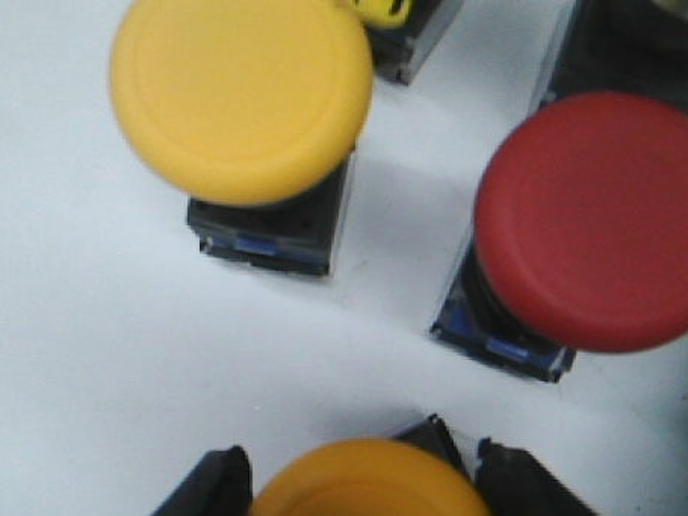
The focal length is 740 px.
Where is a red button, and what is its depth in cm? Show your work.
Position in the image: (610, 212)
Edges: (610, 93), (610, 350)
Size in pixels = 350 − 93 = 257 px
True size ≈ 3.7 cm
Depth = focal length × true size / size in pixels = 740 × 3.7 / 257 = 10.7 cm
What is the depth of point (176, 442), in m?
0.18
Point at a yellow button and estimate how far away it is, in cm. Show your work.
Position in the image: (241, 97)
Edges: (114, 102), (368, 102)
Size in pixels = 368 − 114 = 254 px
True size ≈ 3.7 cm
Depth = focal length × true size / size in pixels = 740 × 3.7 / 254 = 10.8 cm
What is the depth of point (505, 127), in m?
0.19
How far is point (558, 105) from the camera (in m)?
0.11
